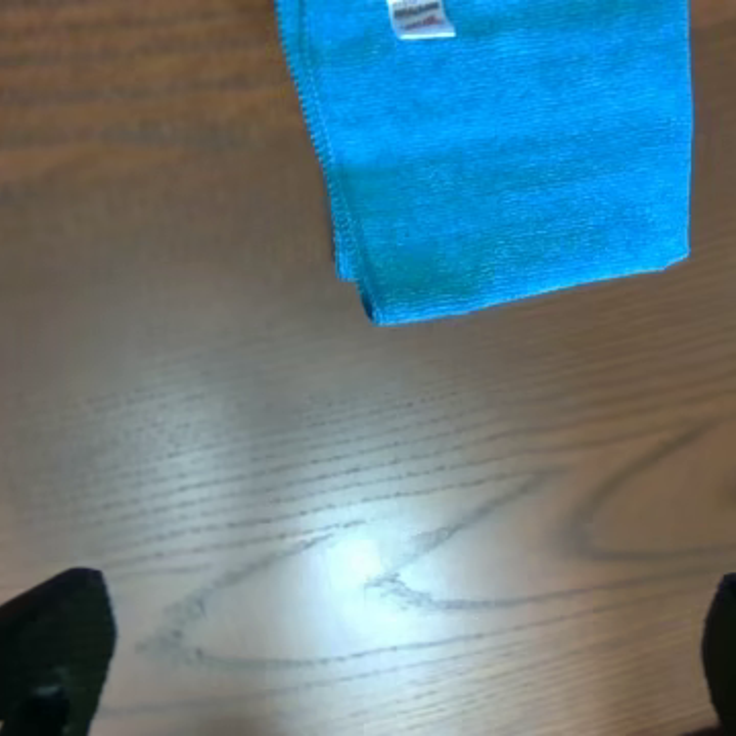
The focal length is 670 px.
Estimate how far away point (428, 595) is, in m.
0.339
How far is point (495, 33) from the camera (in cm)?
25.2
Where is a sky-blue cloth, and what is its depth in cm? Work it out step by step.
Pixel: (503, 133)
Edges: (322, 161), (690, 161)
Apparent size = 690 - 322 = 368 px
Physical size ≈ 14.6 cm
Distance from the camera = focal length × physical size / apparent size = 670 × 14.6 / 368 = 26.6 cm
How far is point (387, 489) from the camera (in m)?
0.318
